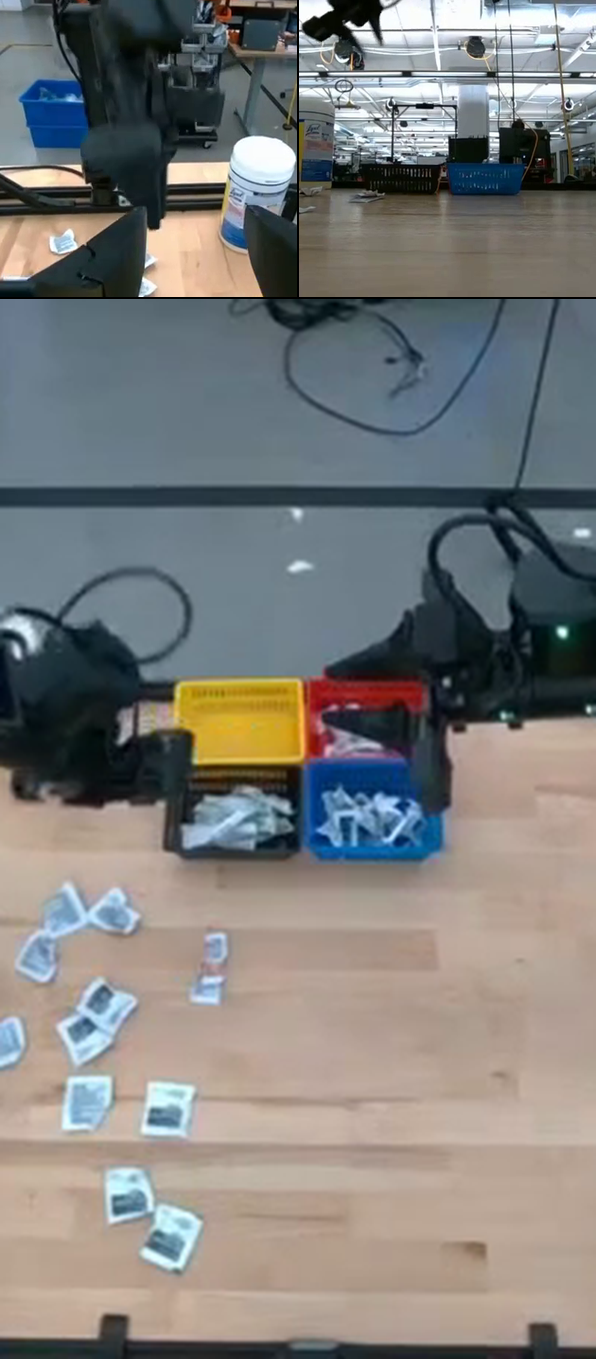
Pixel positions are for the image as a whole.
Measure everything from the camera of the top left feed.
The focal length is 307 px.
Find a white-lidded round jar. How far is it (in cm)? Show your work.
Pixel: (260, 191)
Edge pixels: (229, 189), (283, 200)
Apparent size = sqrt((283 - 229)**2 + (200 - 189)**2) = 55 px
Actual size ~ 9.7 cm
Distance = focal length * actual size / apparent size = 307 * 9.7 / 55 = 54.1 cm
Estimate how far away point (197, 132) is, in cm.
251.2
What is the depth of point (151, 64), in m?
0.26
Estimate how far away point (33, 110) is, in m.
2.24
